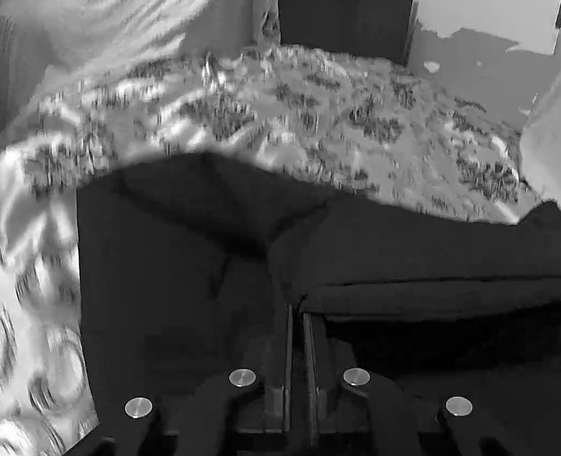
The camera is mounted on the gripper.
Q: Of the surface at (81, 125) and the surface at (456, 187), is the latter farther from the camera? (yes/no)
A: yes
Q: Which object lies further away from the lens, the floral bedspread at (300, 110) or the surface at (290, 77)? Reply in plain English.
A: The surface at (290, 77) is farther.
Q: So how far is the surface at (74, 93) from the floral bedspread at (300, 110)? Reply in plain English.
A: Around 16.8 in, point to point.
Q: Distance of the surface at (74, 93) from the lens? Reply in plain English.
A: It's roughly 17.8 in from the lens.
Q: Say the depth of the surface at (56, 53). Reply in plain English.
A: I'd say 27.1 in.
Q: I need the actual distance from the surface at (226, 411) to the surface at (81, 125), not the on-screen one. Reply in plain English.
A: It comes to 18.4 in.
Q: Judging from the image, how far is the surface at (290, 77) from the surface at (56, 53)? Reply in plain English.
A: About 29.0 in, straight-line.
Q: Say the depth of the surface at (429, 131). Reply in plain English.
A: Depth: 31.5 in.
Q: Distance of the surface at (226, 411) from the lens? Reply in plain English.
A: Depth: 2.6 in.
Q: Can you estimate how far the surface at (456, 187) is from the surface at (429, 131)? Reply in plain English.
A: The distance is about 11.4 in.
